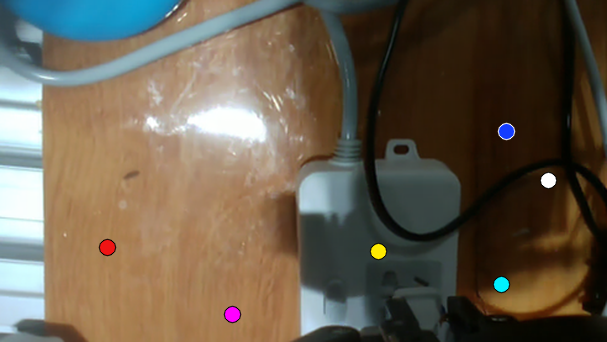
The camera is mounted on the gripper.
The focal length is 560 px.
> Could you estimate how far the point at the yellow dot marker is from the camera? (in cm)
24.2
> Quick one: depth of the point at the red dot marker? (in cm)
26.9
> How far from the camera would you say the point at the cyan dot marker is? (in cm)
27.8
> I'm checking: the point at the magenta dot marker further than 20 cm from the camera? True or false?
True
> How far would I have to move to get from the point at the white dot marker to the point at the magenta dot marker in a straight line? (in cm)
16.9
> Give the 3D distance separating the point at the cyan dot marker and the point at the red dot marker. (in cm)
19.4
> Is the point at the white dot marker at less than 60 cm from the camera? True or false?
True
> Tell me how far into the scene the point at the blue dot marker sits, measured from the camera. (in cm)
26.3
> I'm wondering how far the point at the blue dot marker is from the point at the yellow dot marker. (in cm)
8.6
